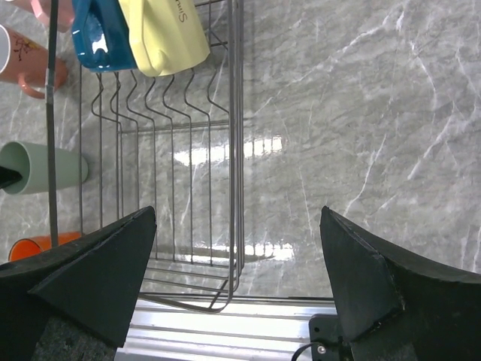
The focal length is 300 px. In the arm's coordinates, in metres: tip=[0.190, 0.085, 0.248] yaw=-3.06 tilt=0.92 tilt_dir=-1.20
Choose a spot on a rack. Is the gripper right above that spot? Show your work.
Rack: pixel (154, 133)
Spot straight below the gripper: (311, 191)
Gap right in the image ≈ -0.241 m
Gap up in the image ≈ 0.086 m
Image right, in the arm's axes = (cos(yaw), sin(yaw)) = (cos(-3.06), sin(-3.06)) = (-0.997, -0.082)
Image up, in the arm's axes = (-sin(yaw), cos(yaw)) = (0.082, -0.997)
Move = gap right × image right + gap up × image up = -0.241 × (-0.997, -0.082) + 0.086 × (0.082, -0.997) = (0.247, -0.066) m
Target = tip + move = (0.190, 0.085) + (0.247, -0.066) = (0.437, 0.019) m
Length of the move = √(0.247² + (-0.066)²) = 0.256 m
Lined up (within 0.02 m)? 0.256 ≥ 0.02, so no
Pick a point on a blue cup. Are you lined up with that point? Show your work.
Blue cup: pixel (99, 26)
Spot straight below the gripper: (311, 191)
Gap right in the image ≈ -0.223 m
Gap up in the image ≈ 0.194 m
Image right, in the arm's axes = (cos(yaw), sin(yaw)) = (cos(-3.06), sin(-3.06)) = (-0.997, -0.082)
Image up, in the arm's axes = (-sin(yaw), cos(yaw)) = (0.082, -0.997)
Move = gap right × image right + gap up × image up = -0.223 × (-0.997, -0.082) + 0.194 × (0.082, -0.997) = (0.238, -0.175) m
Target = tip + move = (0.190, 0.085) + (0.238, -0.175) = (0.428, -0.090) m
Length of the move = √(0.238² + (-0.175)²) = 0.295 m
Lined up (within 0.02 m)? 0.295 ≥ 0.02, so no
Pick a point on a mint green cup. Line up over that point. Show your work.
Mint green cup: pixel (34, 176)
Spot straight below the gripper: (311, 191)
Gap right in the image ≈ -0.368 m
Gap up in the image ≈ 0.020 m
Image right, in the arm's axes = (cos(yaw), sin(yaw)) = (cos(-3.06), sin(-3.06)) = (-0.997, -0.082)
Image up, in the arm's axes = (-sin(yaw), cos(yaw)) = (0.082, -0.997)
Move = gap right × image right + gap up × image up = -0.368 × (-0.997, -0.082) + 0.020 × (0.082, -0.997) = (0.369, 0.010) m
Target = tip + move = (0.190, 0.085) + (0.369, 0.010) = (0.559, 0.095) m
Length of the move = √(0.369² + 0.010²) = 0.369 m
Lined up to begin with (within 0.02 m)? 0.369 ≥ 0.02, so no
